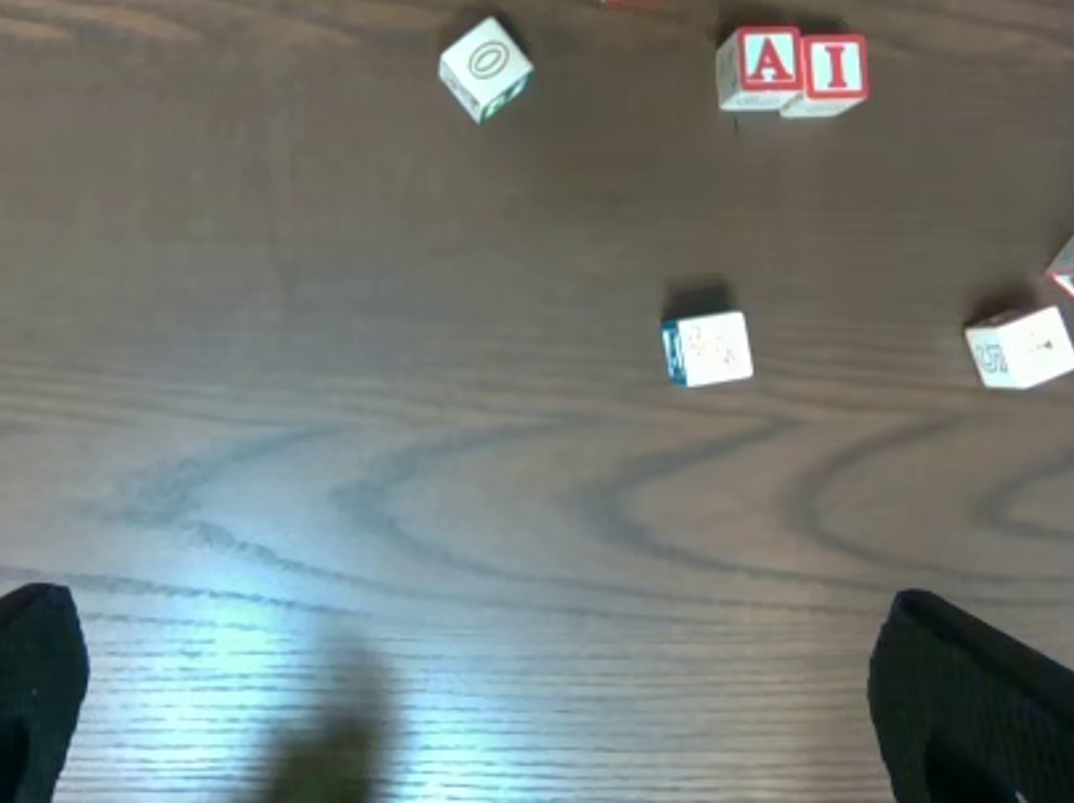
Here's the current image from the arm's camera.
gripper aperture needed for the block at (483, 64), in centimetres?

My estimate is 3.5 cm.

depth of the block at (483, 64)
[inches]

Depth: 15.0 in.

